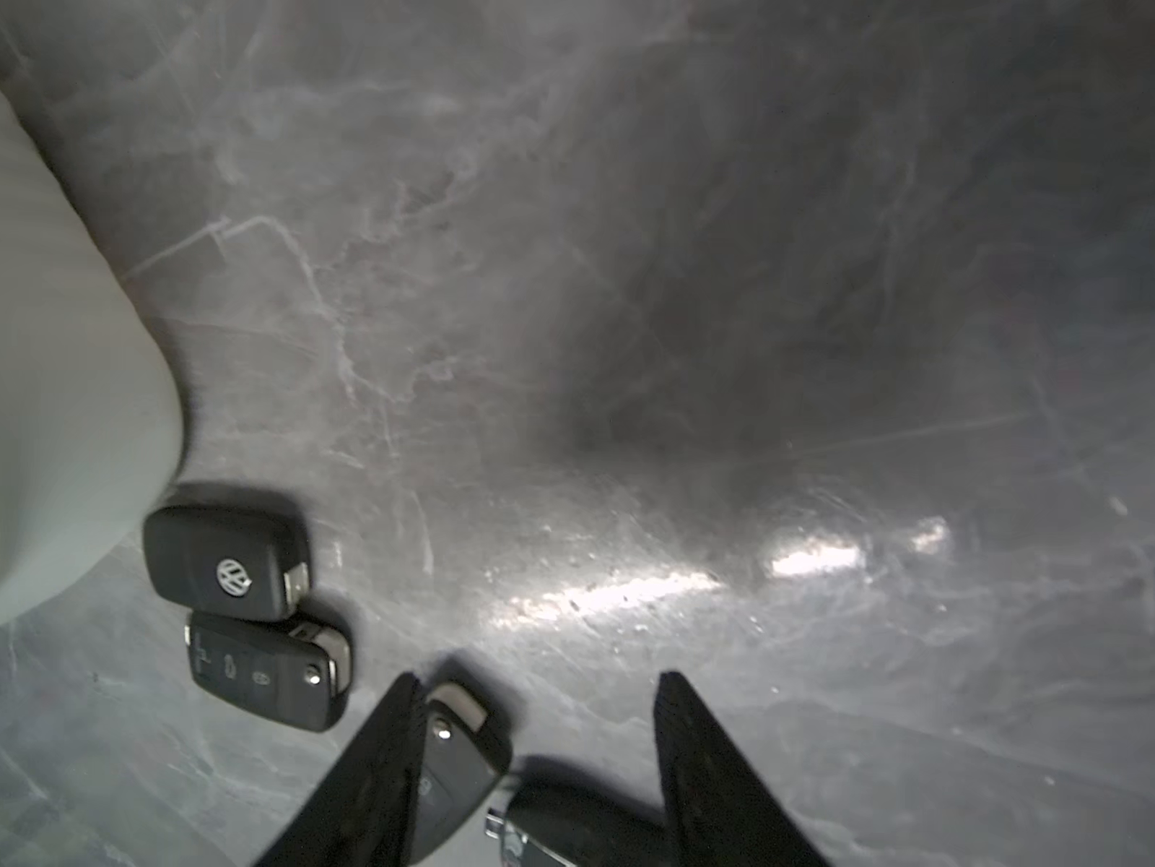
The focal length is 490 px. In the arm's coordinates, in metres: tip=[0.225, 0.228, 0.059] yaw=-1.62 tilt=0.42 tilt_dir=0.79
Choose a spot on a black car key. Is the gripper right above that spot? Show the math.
Black car key: at (463, 766)
Spot straight below the gripper: (577, 574)
Error right in the picture ≈ -0.030 m
Error up in the picture ≈ -0.058 m
Picture right, in the arm's axes = (cos(yaw), sin(yaw)) = (cos(-1.62), sin(-1.62)) = (-0.049, -0.999)
Picture up, in the arm's axes = (-sin(yaw), cos(yaw)) = (0.999, -0.049)
Move = error right · picture right + error up · picture up = -0.030 · (-0.049, -0.999) + (-0.058) · (0.999, -0.049) = (-0.056, 0.033) m
Goal = tip + move = (0.225, 0.228) + (-0.056, 0.033) = (0.169, 0.261) m
Length of the move = √((-0.056)² + 0.033²) = 0.065 m
Lined up (within 0.02 m)? 0.065 ≥ 0.02, so no
